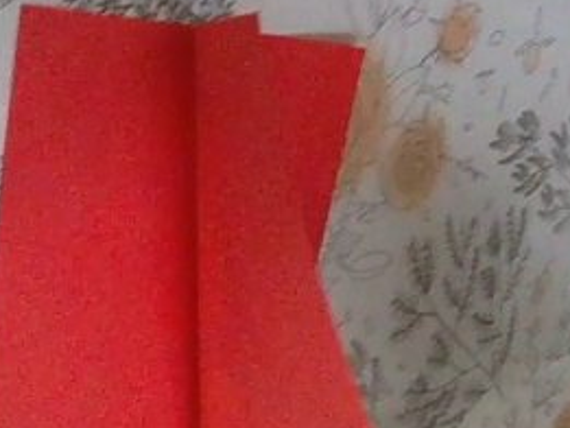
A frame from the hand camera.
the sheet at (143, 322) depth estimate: 184 mm
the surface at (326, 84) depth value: 210 mm
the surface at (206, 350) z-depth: 194 mm
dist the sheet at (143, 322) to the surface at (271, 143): 48 mm
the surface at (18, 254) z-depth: 155 mm
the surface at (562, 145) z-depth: 324 mm
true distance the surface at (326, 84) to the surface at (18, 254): 90 mm
